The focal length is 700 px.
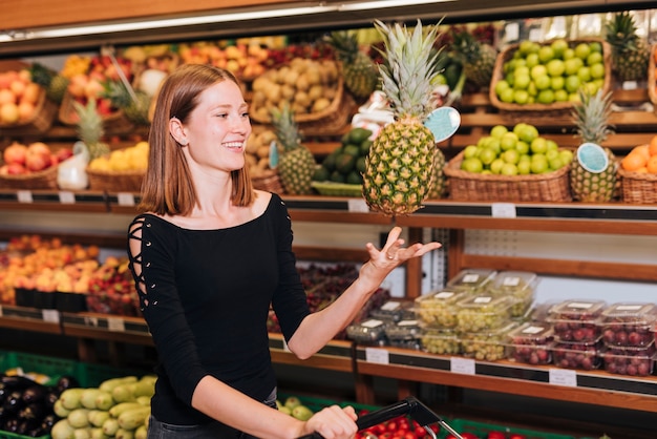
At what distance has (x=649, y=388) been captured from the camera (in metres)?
2.36

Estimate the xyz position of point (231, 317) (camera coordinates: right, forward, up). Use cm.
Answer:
(-27, 193, -27)

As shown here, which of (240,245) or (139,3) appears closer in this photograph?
(240,245)

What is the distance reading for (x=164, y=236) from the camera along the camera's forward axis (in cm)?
185

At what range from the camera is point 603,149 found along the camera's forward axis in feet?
8.52

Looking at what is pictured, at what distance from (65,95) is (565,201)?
3.13 meters

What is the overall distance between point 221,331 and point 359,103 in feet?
6.20

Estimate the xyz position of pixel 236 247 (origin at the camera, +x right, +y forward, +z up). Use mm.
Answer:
(-256, 1948, -78)

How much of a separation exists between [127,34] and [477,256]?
1903 millimetres

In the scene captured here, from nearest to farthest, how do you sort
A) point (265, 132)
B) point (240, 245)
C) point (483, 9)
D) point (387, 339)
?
point (240, 245) < point (483, 9) < point (387, 339) < point (265, 132)

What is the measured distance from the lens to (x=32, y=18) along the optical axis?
9.61 feet

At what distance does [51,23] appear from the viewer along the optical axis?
9.48 ft

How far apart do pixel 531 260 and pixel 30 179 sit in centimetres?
266

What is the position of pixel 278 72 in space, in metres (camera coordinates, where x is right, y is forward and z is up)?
(-0.26, 3.69, 0.77)

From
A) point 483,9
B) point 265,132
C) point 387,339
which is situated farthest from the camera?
point 265,132

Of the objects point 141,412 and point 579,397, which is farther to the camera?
point 141,412

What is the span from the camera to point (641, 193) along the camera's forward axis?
96.8 inches

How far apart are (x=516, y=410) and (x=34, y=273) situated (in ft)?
9.21

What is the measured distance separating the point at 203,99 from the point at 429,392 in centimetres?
219

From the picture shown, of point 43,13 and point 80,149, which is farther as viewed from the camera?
point 80,149

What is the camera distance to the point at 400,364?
9.10 feet

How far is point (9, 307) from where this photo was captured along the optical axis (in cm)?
386

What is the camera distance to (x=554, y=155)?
2.71 meters
